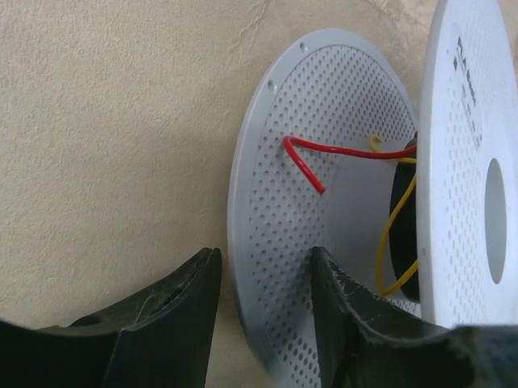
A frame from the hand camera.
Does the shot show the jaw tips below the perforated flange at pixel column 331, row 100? yes
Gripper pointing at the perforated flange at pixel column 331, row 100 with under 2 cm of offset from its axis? no
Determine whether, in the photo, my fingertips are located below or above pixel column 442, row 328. above
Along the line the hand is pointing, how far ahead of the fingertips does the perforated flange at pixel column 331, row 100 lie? around 8 cm
